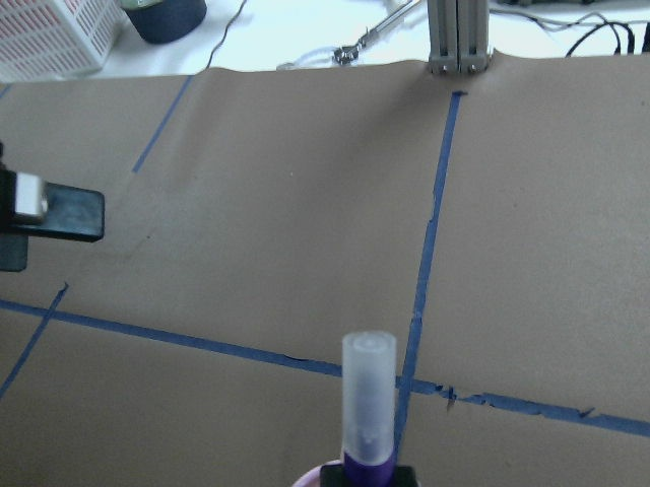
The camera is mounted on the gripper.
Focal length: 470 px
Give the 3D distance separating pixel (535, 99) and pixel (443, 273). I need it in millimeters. The distance is about 235 mm.
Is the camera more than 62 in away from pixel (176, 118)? no
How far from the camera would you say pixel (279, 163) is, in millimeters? I'd say 559 mm.
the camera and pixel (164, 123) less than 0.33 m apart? no
